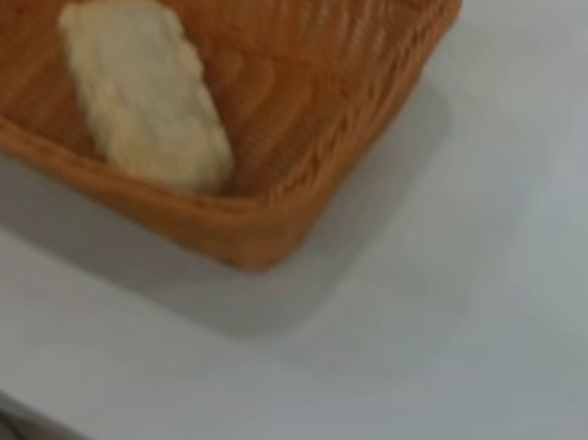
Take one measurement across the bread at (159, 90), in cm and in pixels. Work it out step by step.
Real size ≈ 6.3 cm
Opposite edges: (85, 117), (202, 76)
Apparent size = sqrt((202 - 85)^2 + (117 - 76)^2) = 124 px
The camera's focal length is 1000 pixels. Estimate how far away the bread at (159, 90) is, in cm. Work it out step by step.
Distance from the camera = focal length * real size / apparent size = 1000 * 6.3 / 124 = 50.8 cm
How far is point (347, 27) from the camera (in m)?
0.550
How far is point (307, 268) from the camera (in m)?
0.511
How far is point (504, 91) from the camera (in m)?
0.582
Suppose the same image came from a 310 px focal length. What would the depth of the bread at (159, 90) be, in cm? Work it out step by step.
Distance from the camera = focal length * real size / apparent size = 310 * 6.3 / 124 = 15.8 cm
